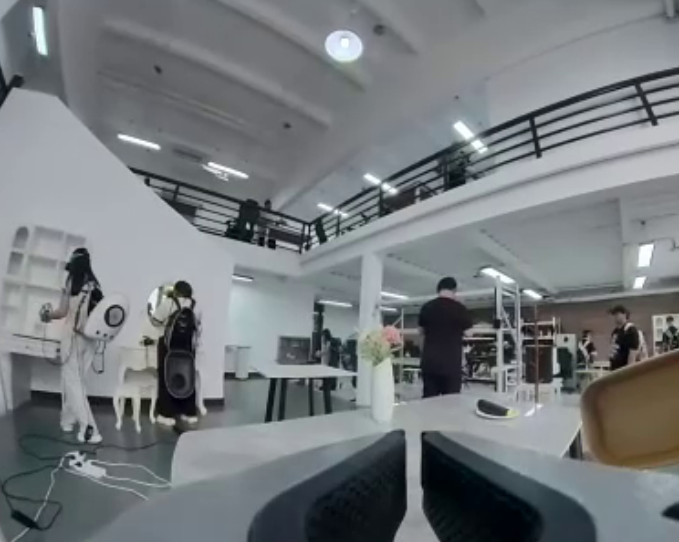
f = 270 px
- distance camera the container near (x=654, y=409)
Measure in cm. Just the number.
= 15.6
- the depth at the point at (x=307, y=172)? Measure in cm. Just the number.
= 682.5
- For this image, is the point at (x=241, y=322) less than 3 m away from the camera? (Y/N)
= N
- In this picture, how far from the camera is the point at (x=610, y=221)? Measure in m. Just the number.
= 2.454
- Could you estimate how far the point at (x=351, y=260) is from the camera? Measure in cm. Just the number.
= 454.5
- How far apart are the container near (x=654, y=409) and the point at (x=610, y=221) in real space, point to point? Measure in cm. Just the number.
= 391.4
